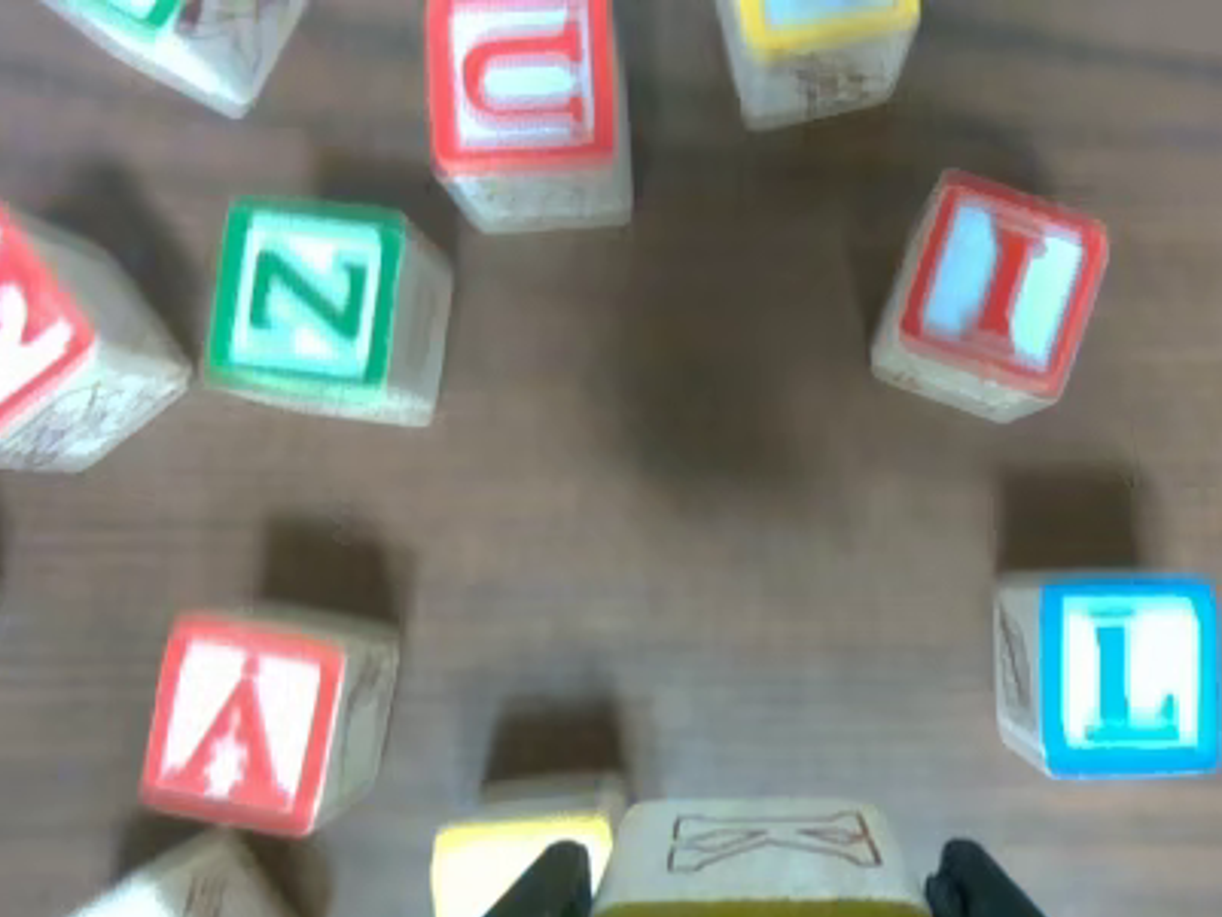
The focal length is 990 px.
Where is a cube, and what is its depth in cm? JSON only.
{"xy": [979, 333], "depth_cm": 16.5}
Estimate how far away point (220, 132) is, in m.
0.191
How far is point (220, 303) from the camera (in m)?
0.161
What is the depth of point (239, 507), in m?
0.192
